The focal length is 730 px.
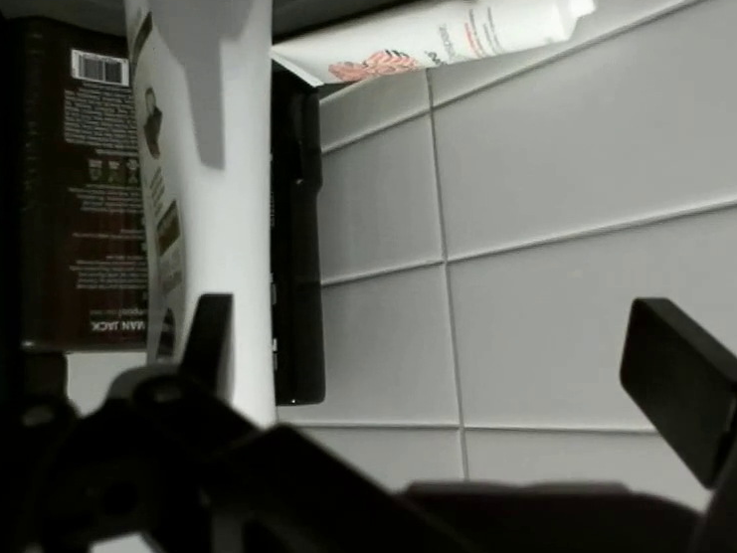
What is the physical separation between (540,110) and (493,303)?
82mm

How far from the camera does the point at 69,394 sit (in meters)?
0.33

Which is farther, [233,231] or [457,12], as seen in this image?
[457,12]

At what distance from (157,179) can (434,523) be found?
18.5 centimetres

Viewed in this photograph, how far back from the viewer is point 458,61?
0.979ft

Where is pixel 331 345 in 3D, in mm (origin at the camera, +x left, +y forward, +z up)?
(19, 375, -35)

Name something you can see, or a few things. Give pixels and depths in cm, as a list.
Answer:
- white bottle (212, 167): 21.9 cm

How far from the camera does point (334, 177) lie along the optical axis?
14.86 inches

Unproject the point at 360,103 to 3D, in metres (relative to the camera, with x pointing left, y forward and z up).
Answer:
(0.004, 0.368, 0.088)

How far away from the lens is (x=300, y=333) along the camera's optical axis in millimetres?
344

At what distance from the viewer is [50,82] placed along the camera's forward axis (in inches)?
11.16

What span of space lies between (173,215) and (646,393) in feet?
0.47

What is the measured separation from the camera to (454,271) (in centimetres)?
32.9

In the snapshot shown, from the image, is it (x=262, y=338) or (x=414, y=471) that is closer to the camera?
(x=262, y=338)

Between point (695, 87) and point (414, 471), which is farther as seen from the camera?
point (414, 471)

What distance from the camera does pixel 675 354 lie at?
0.15 meters

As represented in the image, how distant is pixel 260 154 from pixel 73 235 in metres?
0.10

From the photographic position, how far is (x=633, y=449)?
0.28 metres
